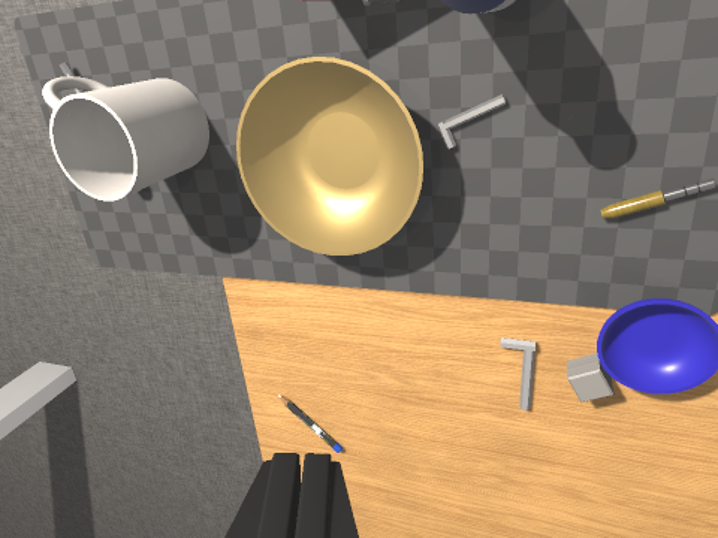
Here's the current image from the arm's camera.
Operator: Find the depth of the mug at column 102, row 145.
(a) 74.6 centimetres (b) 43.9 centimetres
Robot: (b) 43.9 centimetres
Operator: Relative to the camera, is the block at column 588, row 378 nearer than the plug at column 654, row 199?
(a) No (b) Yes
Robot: (a) No
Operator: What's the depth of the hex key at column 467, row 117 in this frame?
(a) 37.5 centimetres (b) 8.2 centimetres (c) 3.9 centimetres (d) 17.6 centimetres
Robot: (a) 37.5 centimetres
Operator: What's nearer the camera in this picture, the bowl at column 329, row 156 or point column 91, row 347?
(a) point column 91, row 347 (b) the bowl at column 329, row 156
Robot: (b) the bowl at column 329, row 156
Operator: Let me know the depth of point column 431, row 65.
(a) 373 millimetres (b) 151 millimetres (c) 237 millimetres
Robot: (a) 373 millimetres
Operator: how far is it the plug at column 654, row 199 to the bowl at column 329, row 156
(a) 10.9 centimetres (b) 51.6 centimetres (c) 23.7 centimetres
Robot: (c) 23.7 centimetres
